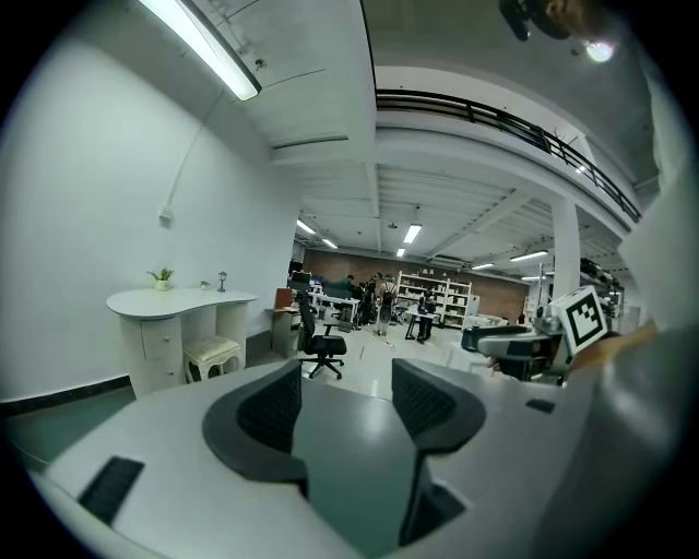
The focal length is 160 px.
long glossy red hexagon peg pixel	Long glossy red hexagon peg not found.
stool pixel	(213,355)
